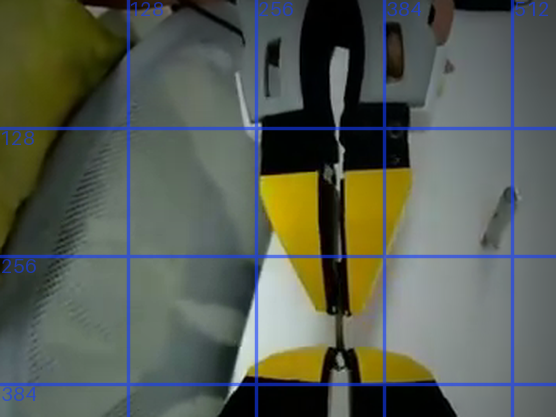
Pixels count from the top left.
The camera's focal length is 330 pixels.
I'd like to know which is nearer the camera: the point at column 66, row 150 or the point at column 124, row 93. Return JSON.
{"answer": "point at column 66, row 150"}
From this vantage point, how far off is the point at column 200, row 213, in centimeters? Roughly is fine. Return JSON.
{"answer_cm": 26}
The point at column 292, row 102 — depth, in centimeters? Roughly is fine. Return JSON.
{"answer_cm": 11}
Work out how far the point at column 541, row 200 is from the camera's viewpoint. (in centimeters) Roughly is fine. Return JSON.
{"answer_cm": 20}
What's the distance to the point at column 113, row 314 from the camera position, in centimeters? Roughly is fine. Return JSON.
{"answer_cm": 20}
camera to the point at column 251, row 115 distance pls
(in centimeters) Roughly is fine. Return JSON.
{"answer_cm": 12}
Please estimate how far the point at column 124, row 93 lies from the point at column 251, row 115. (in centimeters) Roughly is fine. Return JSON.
{"answer_cm": 15}
